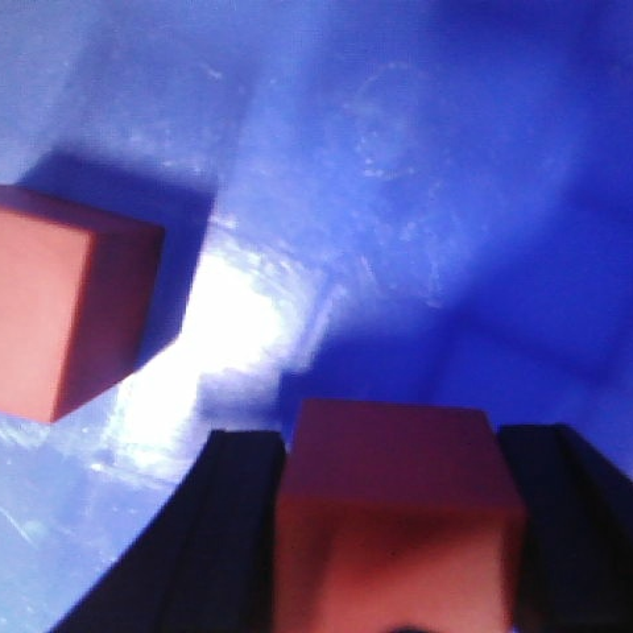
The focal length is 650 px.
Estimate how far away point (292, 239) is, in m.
0.143
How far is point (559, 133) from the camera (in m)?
0.141
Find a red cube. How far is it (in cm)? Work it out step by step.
Location: (402, 514)
Edges: (276, 516), (525, 516)
Apparent size = 525 − 276 = 249 px
True size ≈ 3.3 cm
Distance from the camera = focal length × true size / apparent size = 650 × 3.3 / 249 = 8.6 cm
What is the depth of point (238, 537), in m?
0.083
